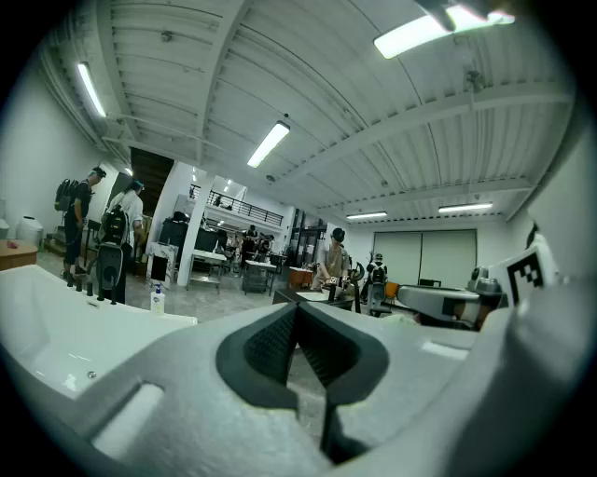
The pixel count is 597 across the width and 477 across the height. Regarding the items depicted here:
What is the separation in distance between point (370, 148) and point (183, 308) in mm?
3733

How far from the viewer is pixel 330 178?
9.510 feet

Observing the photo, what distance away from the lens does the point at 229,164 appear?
2927 millimetres

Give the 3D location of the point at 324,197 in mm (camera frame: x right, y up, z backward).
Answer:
(732, 1043, -3924)

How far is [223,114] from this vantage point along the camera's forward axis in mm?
1550

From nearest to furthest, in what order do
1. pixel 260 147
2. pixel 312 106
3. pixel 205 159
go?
pixel 312 106 < pixel 260 147 < pixel 205 159

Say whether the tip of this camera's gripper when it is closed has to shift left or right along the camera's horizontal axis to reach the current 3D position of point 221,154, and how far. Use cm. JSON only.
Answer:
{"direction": "left", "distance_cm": 164.8}

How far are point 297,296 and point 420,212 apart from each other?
4256 millimetres

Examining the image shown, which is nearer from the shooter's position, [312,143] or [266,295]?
[312,143]

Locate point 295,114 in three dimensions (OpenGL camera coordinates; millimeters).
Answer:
(-43, 1574, -1513)

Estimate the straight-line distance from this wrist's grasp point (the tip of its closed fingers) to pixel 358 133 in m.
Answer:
2.190

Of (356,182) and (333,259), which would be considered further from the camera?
(356,182)

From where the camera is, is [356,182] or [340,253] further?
[356,182]

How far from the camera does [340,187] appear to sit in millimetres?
3196

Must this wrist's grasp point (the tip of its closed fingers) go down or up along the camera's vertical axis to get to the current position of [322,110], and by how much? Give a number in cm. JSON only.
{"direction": "up", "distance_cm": 158.2}

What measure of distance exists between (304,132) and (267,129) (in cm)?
57.5

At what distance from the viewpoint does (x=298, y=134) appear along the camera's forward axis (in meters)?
1.872

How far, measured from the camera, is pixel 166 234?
2.432 metres

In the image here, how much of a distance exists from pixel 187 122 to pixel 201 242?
8.196 feet

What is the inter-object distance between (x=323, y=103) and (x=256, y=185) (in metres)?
2.627

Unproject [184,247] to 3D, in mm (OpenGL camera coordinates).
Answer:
(-2363, -271, -2449)

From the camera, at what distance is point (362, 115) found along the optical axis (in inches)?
52.08

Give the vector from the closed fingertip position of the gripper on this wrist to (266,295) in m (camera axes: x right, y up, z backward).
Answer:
(-0.813, -1.490, -3.209)

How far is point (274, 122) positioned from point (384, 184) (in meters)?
2.420

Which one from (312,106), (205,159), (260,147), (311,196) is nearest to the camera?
(312,106)

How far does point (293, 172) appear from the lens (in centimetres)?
277.8

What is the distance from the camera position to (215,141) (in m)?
2.158
